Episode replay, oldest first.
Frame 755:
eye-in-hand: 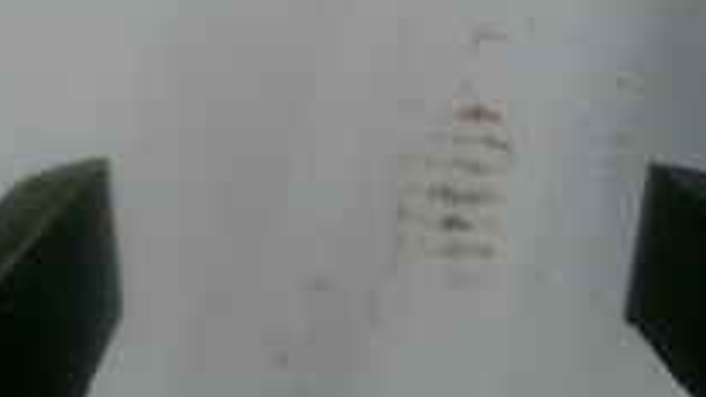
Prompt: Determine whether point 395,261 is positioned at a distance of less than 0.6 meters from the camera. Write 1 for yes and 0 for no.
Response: 1

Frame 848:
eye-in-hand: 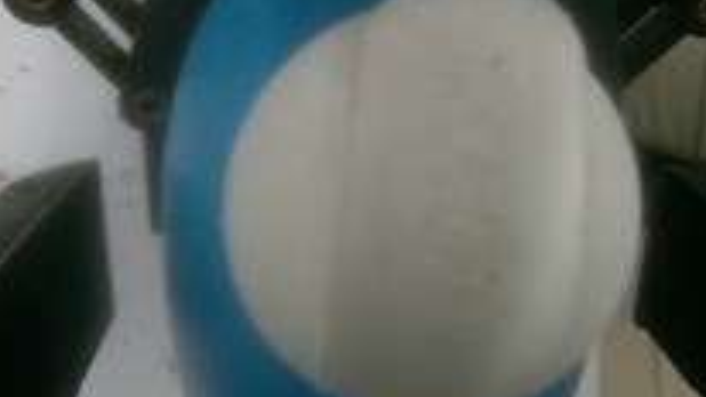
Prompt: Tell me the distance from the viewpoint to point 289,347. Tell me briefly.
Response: Depth: 0.064 meters.

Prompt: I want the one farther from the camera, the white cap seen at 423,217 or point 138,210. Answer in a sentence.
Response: Point 138,210 sits farther back.

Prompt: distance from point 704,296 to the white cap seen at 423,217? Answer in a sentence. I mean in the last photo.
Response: I get 0.054 meters.

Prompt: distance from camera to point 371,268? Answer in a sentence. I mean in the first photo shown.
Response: Point 371,268 sits about 0.296 meters away.

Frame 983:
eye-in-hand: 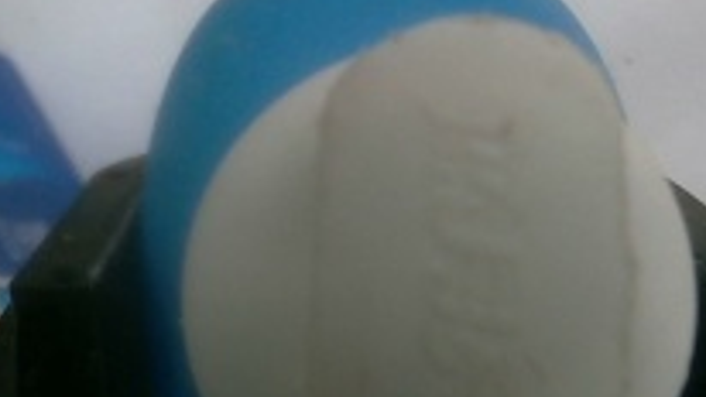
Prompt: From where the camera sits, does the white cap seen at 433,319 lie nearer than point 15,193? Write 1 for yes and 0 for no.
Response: 1

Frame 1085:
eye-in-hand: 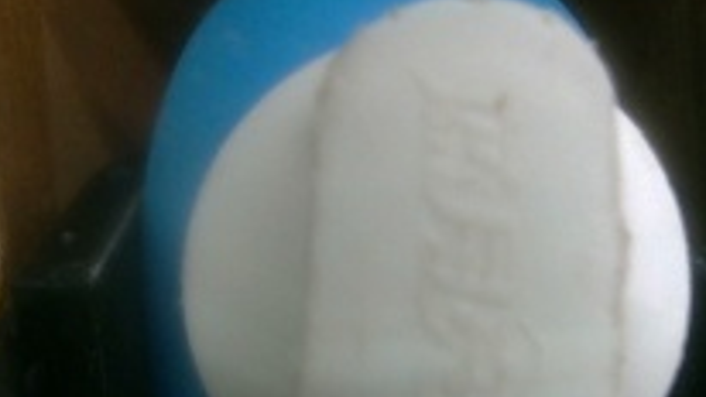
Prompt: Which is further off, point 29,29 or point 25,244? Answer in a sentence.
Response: Point 29,29 is further away.

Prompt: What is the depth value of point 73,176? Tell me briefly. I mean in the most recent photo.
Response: Close to 0.091 meters.

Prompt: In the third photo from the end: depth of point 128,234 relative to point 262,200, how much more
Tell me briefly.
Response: 0.218 meters, approximately.

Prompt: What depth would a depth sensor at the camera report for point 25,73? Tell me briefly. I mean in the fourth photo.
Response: Close to 0.097 meters.

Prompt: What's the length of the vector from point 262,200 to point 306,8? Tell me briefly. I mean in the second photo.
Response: About 0.029 meters, straight-line.

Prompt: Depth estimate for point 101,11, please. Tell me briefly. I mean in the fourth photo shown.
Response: About 0.129 meters.

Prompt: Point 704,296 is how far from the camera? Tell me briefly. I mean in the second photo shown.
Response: Close to 0.094 meters.

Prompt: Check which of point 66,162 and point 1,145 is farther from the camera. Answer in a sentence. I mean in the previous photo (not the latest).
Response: Point 66,162 is the farther one.

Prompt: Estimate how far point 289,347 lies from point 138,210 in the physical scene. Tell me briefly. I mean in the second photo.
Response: 0.229 meters or so.

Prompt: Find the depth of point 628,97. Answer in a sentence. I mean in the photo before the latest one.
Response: That's 0.407 meters.

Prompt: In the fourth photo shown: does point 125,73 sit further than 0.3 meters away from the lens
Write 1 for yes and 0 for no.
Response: 0

